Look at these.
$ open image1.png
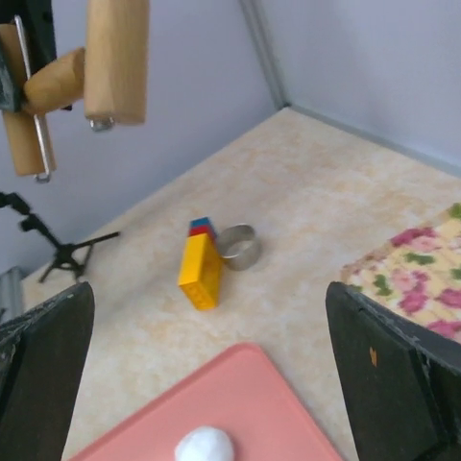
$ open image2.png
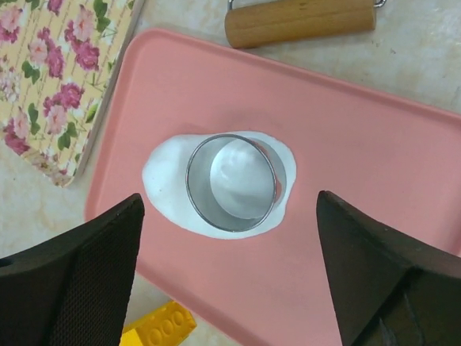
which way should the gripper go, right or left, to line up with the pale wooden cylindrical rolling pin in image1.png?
left
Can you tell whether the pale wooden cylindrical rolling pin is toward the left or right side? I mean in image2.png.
right
